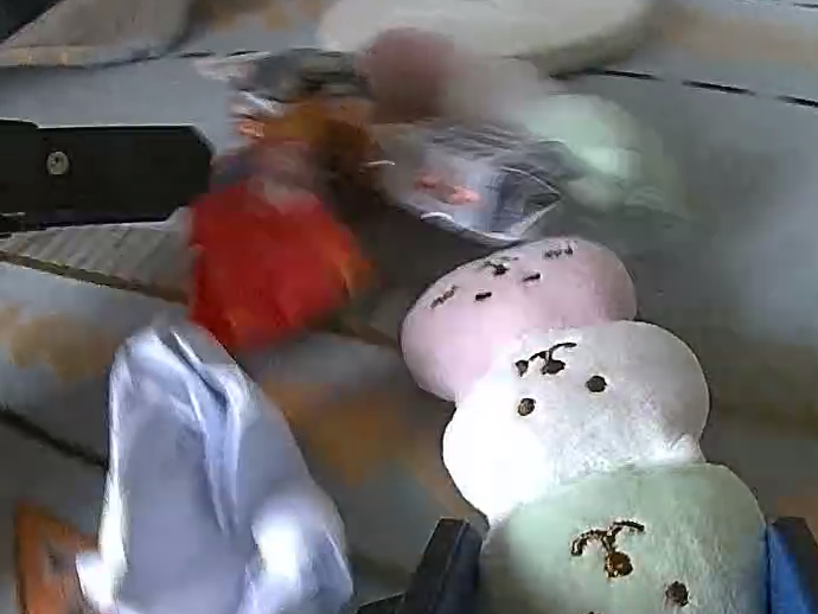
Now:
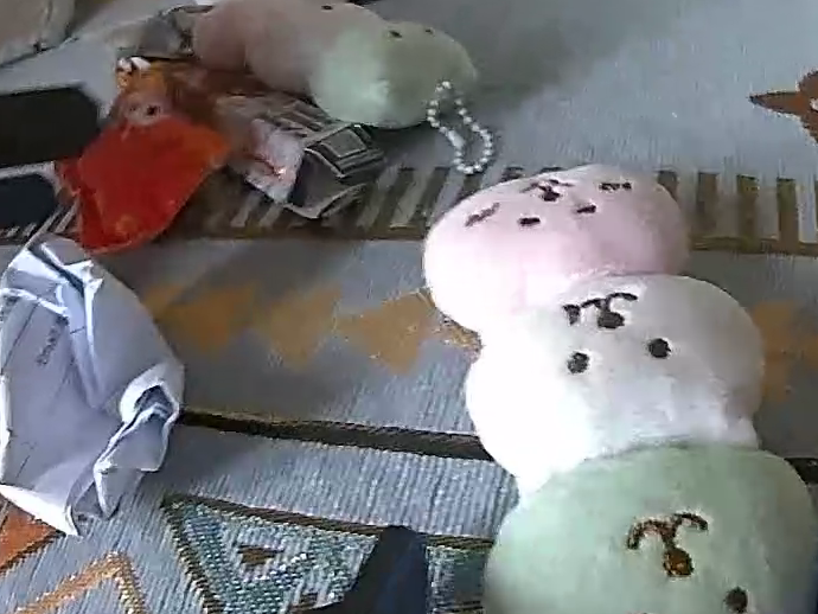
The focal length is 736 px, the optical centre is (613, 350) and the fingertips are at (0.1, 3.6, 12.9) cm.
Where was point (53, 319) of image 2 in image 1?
[185, 427]
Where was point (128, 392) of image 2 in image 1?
[263, 518]
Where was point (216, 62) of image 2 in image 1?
[392, 94]
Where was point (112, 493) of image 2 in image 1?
out of view
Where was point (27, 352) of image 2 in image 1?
[152, 459]
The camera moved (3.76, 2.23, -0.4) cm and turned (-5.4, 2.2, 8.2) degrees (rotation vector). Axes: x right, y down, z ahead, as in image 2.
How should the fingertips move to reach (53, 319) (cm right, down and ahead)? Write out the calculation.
In image 1: (185, 427)
Lens distortion: too large to triangulate
Depth by eye: about 12.9 cm
Right of the camera: about -12.5 cm
Down from the camera: about -0.7 cm
Offset = (right, down, depth) - fingertips = (-12.5, -0.7, 12.9) - (0.1, 3.6, 12.9) = (-12.6, -4.3, 0.0) cm
Would the fingertips close on that exact spot? no
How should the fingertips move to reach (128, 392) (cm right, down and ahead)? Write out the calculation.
In image 1: (263, 518)
Lens distortion: too large to triangulate
Depth by eye: about 12.9 cm
Right of the camera: about -10.1 cm
Down from the camera: about 0.9 cm
Offset = (right, down, depth) - fingertips = (-10.1, 0.9, 12.9) - (0.1, 3.6, 12.9) = (-10.2, -2.7, 0.0) cm
Would the fingertips close on that exact spot? no
